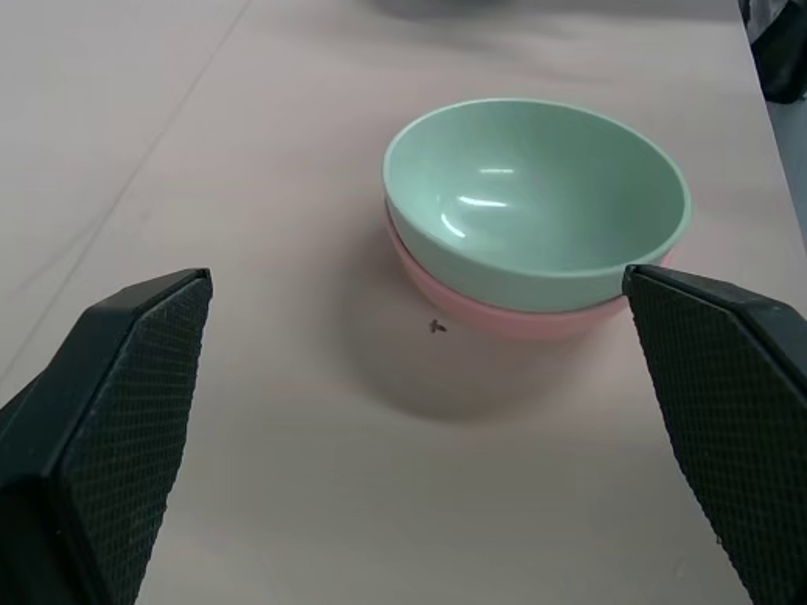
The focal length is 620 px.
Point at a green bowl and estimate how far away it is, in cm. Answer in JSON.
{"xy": [526, 201], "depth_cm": 32.1}
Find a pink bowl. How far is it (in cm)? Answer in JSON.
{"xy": [526, 325], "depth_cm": 23.6}
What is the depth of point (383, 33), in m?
0.445
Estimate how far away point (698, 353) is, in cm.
8.1
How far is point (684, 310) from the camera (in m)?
0.085
